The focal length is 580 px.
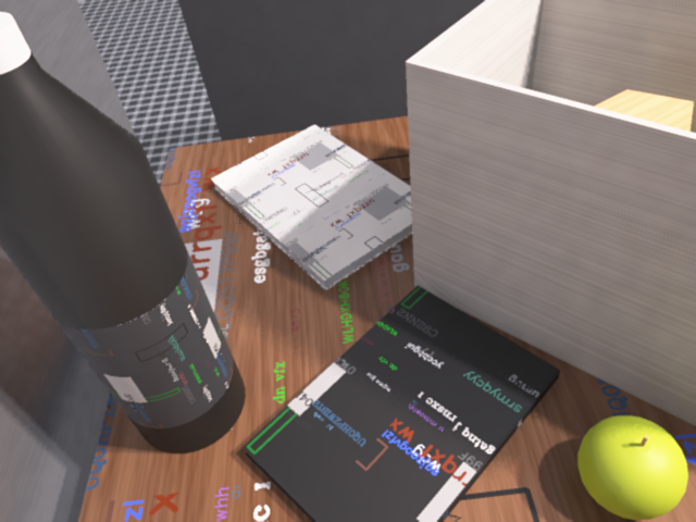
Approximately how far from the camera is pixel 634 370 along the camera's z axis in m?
0.418

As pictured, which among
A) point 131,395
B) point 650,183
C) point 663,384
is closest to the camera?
point 650,183

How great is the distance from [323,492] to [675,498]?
218mm

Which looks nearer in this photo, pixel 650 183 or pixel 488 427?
pixel 650 183

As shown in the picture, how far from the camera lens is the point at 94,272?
30.2 cm

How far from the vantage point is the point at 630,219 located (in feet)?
1.124

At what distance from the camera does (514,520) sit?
383 mm

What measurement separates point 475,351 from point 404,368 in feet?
0.193

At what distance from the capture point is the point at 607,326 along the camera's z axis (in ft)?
1.341

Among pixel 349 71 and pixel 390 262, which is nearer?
pixel 390 262

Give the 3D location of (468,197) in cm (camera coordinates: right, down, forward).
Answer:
(8.6, -4.5, 41.7)

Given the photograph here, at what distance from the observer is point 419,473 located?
1.312 feet

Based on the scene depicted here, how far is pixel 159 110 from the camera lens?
6.797 feet

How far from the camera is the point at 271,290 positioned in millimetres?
549

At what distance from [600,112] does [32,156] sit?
287 mm

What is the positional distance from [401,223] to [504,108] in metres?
0.234

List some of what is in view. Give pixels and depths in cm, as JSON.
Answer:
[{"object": "book", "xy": [321, 203], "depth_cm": 60.9}]

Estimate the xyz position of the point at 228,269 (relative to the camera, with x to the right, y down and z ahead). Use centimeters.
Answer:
(-11.8, 0.8, 57.6)
